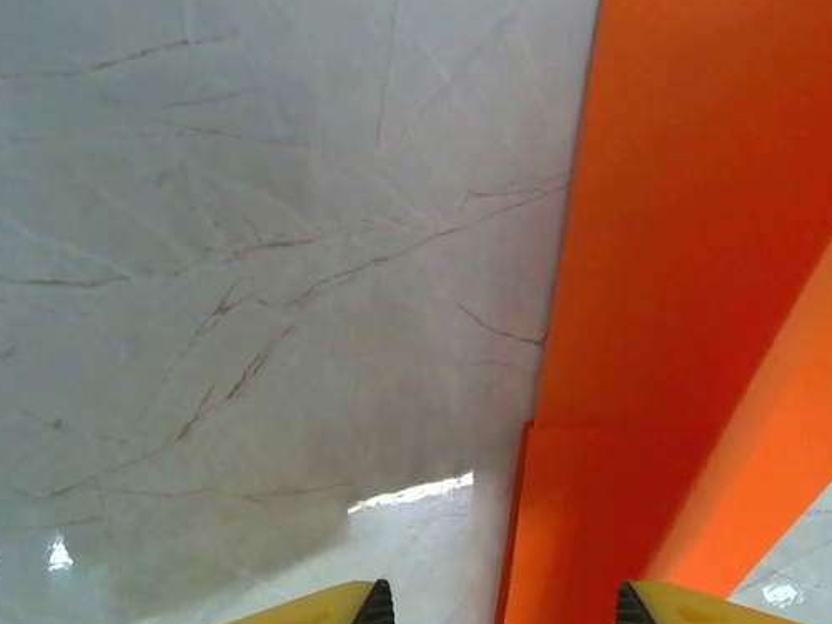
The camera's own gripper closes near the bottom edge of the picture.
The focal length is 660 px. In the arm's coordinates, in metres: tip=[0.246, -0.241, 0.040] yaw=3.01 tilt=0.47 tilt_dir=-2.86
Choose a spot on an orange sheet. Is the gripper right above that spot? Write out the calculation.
Orange sheet: pixel (782, 123)
Going straight down, the gripper lands at: (443, 537)
Error right in the picture ~ 0.065 m
Error up in the picture ~ 0.070 m
Picture right, in the arm's axes = (cos(yaw), sin(yaw)) = (cos(3.01), sin(3.01)) = (-0.991, 0.131)
Picture up, in the arm's axes = (-sin(yaw), cos(yaw)) = (-0.131, -0.991)
Move = error right * picture right + error up * picture up = 0.065 * (-0.991, 0.131) + 0.070 * (-0.131, -0.991) = (-0.074, -0.061) m
New position = tip + move = (0.246, -0.241) + (-0.074, -0.061) = (0.172, -0.302) m
Length of the move = sqrt((-0.074)**2 + (-0.061)**2) = 0.096 m
Lined up (within 0.02 m)? 0.096 >= 0.02, so no
